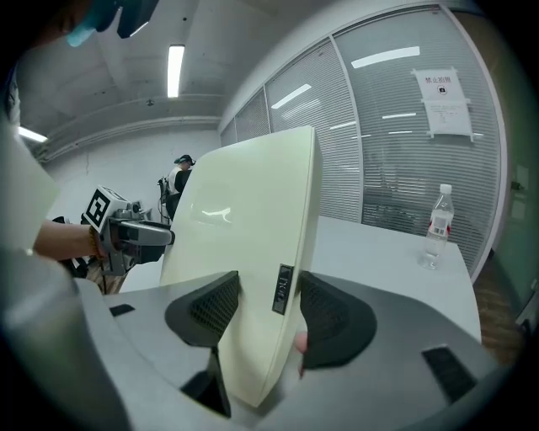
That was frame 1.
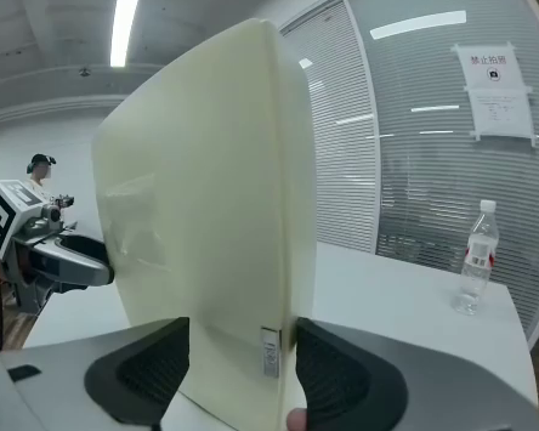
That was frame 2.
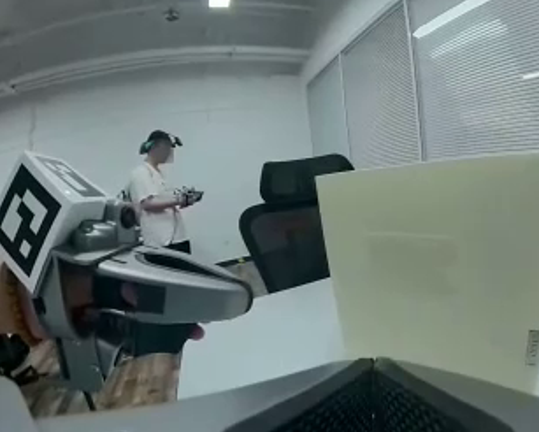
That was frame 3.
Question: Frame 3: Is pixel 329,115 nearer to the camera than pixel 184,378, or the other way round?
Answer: pixel 184,378

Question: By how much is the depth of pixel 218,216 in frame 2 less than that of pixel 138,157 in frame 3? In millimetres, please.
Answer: 3441 mm

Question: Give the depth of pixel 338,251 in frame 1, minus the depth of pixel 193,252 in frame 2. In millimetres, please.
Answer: 298 mm

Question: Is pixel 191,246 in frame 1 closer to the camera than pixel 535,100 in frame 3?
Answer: yep

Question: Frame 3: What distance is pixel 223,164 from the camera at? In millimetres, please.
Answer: approximately 3685 mm

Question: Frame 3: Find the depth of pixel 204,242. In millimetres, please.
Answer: approximately 3660 mm

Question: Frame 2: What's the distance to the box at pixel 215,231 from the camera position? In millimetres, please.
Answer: approximately 84 mm

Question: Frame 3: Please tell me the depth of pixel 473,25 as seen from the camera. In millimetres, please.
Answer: approximately 1022 mm

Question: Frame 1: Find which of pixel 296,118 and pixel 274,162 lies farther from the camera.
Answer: pixel 296,118

